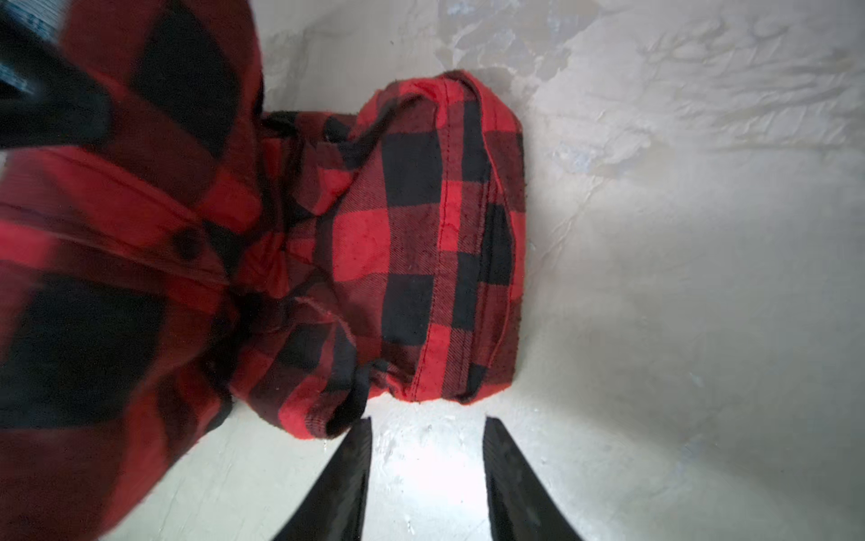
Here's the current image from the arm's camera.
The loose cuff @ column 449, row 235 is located 3.5 in from the end effector's fingertips.
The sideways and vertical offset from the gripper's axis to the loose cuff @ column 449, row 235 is 0.5 in right and 1.2 in up.
